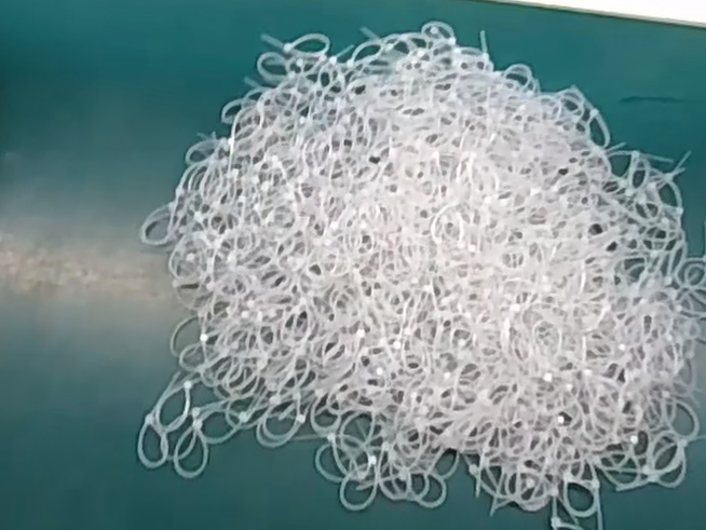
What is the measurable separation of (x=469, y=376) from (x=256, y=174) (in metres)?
0.15

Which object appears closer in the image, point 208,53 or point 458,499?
point 458,499

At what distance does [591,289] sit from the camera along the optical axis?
1.269ft

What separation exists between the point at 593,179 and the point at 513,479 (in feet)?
0.51

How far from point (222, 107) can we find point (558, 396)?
228 millimetres

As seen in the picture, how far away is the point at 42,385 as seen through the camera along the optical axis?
397mm

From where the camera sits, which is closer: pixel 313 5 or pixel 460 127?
pixel 460 127

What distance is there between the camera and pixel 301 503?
0.38 meters

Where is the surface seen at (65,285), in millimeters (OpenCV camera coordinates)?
(-145, 8, 407)

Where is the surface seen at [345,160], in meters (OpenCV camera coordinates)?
(-0.004, -0.055, 0.402)

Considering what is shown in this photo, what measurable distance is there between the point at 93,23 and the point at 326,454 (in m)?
0.27

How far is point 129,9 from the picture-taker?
0.45m

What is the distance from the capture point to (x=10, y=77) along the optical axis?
0.43 metres

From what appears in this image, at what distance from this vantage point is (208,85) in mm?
429

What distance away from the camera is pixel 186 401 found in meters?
0.39

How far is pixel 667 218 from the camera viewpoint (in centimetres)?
41.0

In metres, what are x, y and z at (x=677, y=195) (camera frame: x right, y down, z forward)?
(0.175, -0.038, 0.415)

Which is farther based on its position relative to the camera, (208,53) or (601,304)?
(208,53)

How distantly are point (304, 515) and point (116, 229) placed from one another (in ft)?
0.56

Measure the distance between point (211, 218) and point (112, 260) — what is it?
5.5 cm

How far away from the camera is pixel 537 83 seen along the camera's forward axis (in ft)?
1.40
